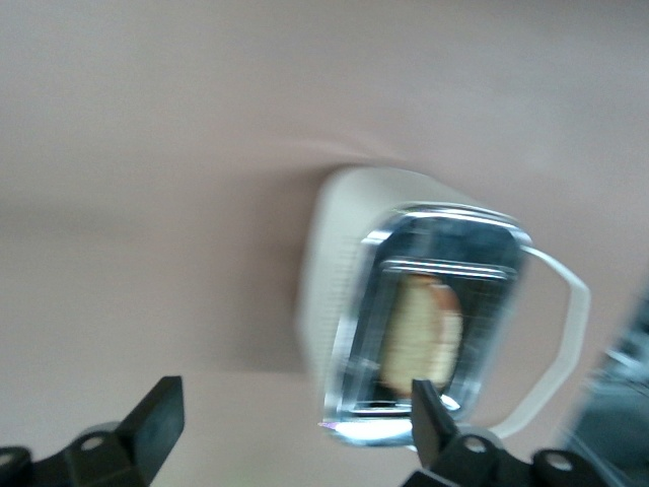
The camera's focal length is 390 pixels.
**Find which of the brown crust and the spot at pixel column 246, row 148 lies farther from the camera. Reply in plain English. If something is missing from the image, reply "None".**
The spot at pixel column 246, row 148, it's more distant.

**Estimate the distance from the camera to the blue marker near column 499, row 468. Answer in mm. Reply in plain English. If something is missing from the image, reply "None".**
None

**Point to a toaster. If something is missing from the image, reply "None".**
column 335, row 266

